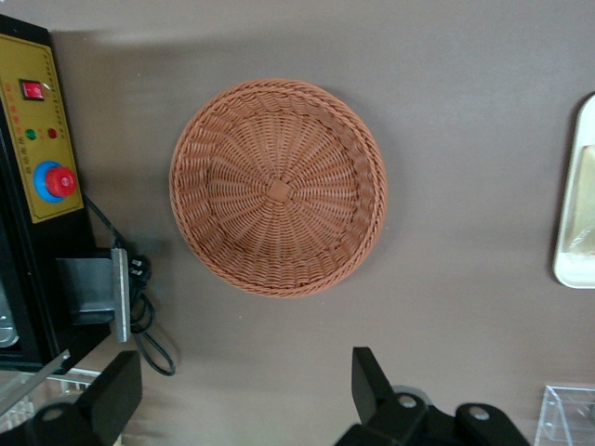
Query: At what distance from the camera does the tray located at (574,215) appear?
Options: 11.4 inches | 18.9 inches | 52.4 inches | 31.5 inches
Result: 18.9 inches
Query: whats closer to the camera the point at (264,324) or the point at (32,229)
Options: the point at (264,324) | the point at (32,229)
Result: the point at (32,229)
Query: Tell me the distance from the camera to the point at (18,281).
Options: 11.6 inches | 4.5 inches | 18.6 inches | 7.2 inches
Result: 18.6 inches
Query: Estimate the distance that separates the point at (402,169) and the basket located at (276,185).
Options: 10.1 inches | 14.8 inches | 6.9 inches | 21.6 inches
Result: 6.9 inches
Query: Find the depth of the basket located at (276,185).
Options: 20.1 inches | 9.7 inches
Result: 20.1 inches
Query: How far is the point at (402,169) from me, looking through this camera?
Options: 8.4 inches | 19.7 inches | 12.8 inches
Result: 19.7 inches
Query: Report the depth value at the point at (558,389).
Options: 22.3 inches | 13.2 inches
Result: 22.3 inches
